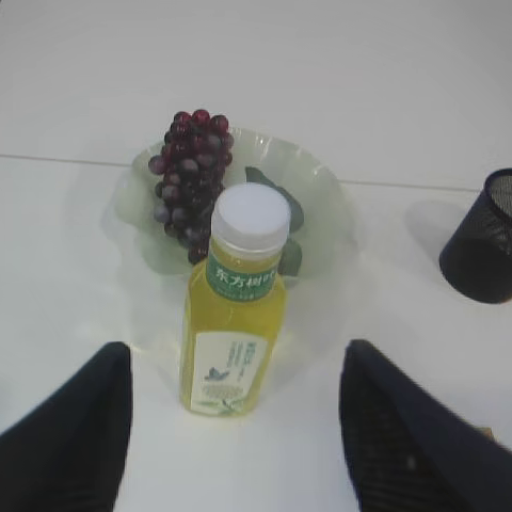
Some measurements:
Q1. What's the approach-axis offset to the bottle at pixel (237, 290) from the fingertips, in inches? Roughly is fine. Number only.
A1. 6

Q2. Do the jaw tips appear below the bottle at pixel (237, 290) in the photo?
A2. Yes

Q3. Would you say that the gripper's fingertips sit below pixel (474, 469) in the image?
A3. No

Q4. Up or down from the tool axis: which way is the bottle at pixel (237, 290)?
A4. down

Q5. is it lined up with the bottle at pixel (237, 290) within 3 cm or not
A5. No

